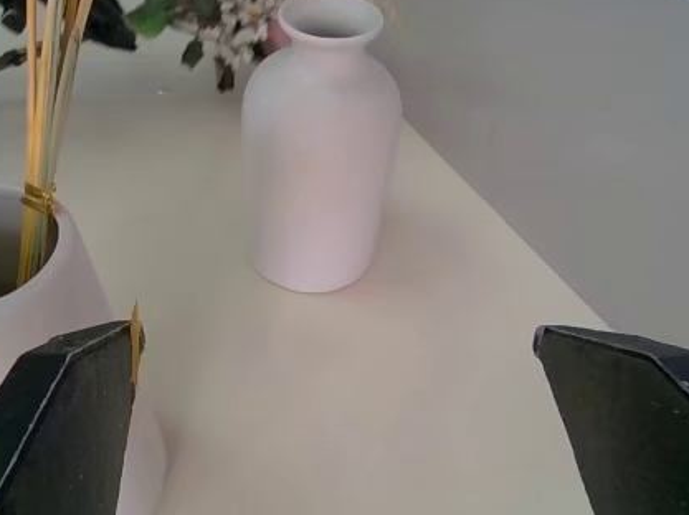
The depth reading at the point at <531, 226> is 419 mm.
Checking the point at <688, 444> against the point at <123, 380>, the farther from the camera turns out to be the point at <123, 380>.
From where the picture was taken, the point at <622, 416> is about 83 mm away.
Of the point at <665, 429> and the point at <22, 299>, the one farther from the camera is the point at <22, 299>.
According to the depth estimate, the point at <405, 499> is 279 mm from the camera.
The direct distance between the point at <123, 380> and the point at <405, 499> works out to 211 mm.
